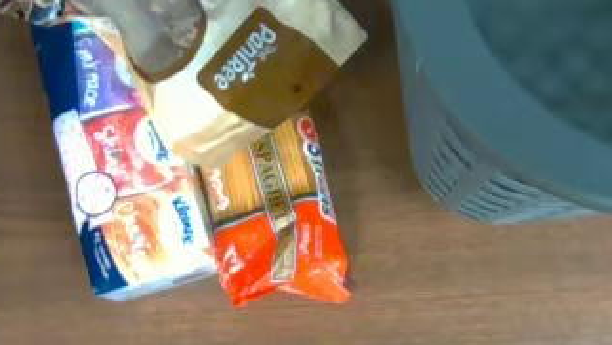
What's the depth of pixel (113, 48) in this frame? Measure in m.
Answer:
Roughly 0.404m from the viewpoint.
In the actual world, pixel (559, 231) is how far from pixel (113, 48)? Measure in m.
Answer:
About 0.322m apart.
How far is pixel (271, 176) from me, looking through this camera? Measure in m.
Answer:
About 0.401m.
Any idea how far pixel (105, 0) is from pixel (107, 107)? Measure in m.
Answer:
About 0.064m apart.
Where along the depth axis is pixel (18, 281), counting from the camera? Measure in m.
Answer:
Approximately 0.430m.
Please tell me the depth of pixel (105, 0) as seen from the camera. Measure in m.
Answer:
Approximately 0.399m.
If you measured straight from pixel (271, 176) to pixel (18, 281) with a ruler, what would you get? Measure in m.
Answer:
Estimated: 0.186m.
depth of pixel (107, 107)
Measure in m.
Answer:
Approximately 0.400m.
